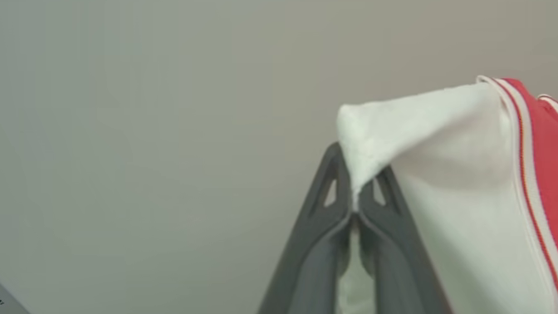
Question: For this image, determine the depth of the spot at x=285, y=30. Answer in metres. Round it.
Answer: Looks like 0.30 m.

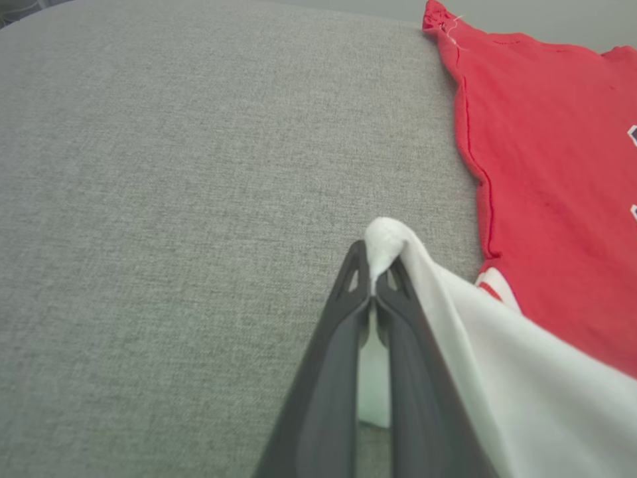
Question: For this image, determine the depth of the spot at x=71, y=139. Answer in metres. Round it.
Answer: Looks like 0.18 m.

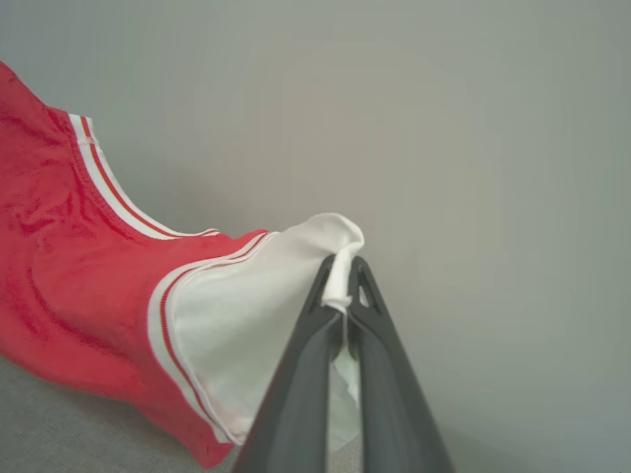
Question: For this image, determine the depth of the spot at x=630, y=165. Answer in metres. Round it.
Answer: Looks like 0.24 m.

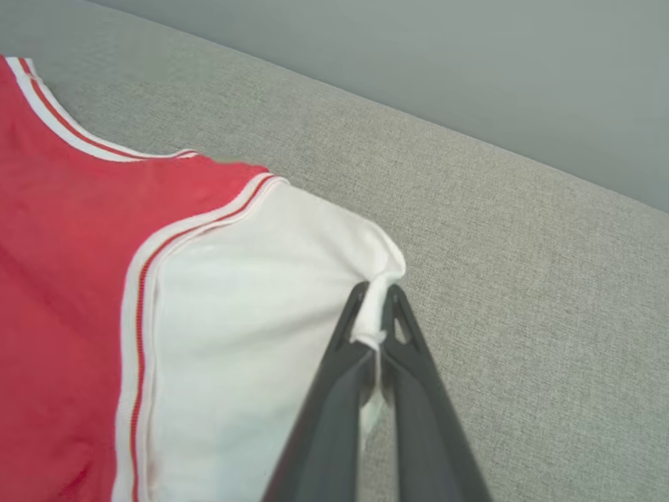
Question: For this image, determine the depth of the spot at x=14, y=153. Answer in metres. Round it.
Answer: Looks like 0.23 m.

